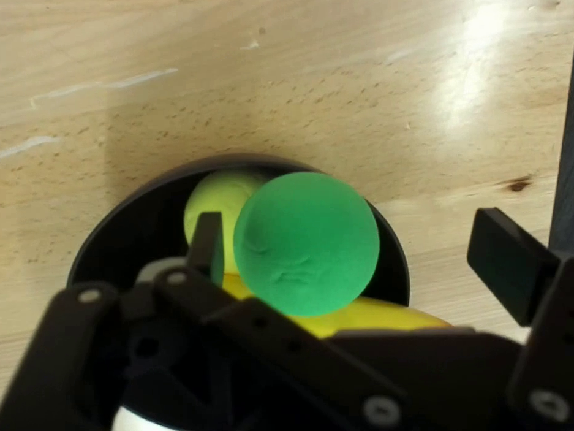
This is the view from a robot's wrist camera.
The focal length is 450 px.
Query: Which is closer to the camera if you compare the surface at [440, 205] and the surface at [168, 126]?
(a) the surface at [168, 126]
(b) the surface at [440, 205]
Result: a
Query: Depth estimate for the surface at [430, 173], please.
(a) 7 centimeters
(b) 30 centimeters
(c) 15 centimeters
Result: b
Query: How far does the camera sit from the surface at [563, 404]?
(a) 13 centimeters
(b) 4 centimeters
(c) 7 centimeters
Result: c
